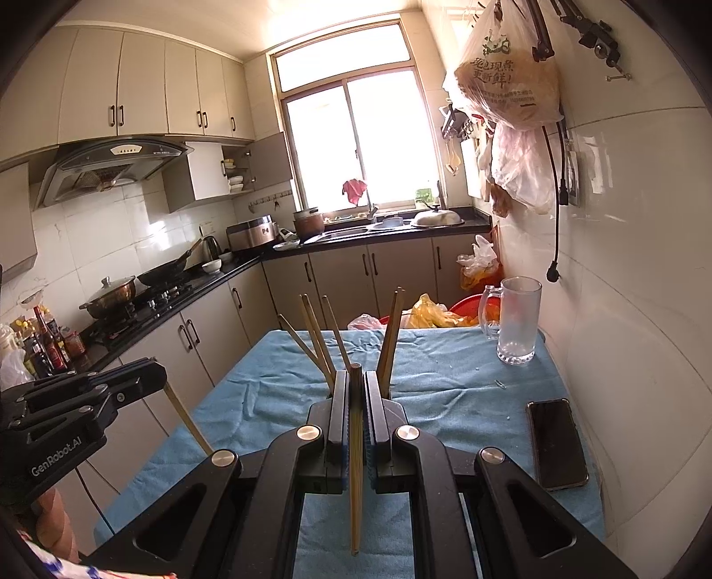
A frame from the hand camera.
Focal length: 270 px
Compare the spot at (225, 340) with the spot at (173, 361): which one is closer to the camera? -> The spot at (173, 361) is nearer.
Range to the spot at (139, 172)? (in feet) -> That's 3.7 feet.
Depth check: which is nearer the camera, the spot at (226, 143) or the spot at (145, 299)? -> It's the spot at (145, 299).
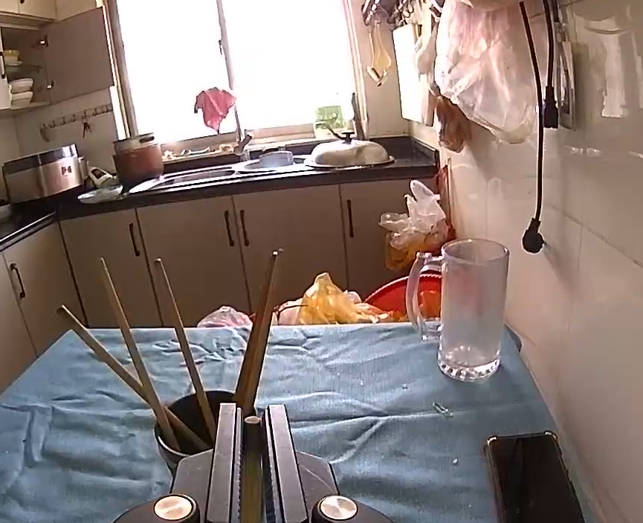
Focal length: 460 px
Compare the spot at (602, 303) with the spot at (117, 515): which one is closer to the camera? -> The spot at (117, 515) is nearer.
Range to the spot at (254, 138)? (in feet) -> That's 7.0 feet.
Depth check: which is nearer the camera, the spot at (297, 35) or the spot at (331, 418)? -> It's the spot at (331, 418).
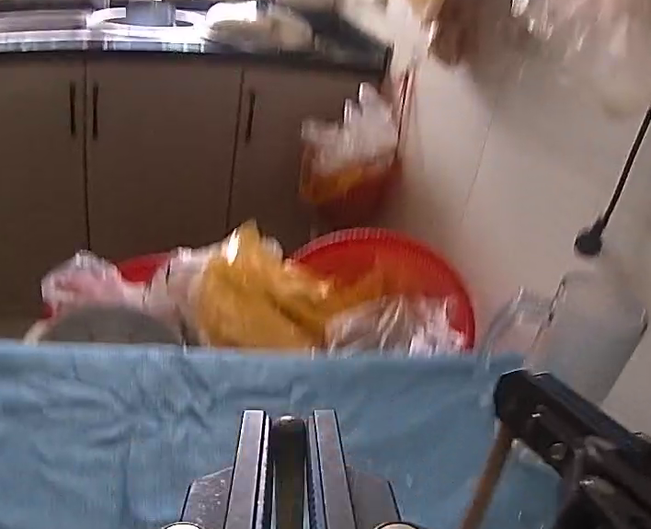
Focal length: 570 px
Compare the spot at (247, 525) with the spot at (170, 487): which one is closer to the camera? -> The spot at (247, 525) is nearer.
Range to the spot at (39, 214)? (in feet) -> That's 4.4 feet.
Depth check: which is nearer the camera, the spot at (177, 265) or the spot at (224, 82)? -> It's the spot at (177, 265).
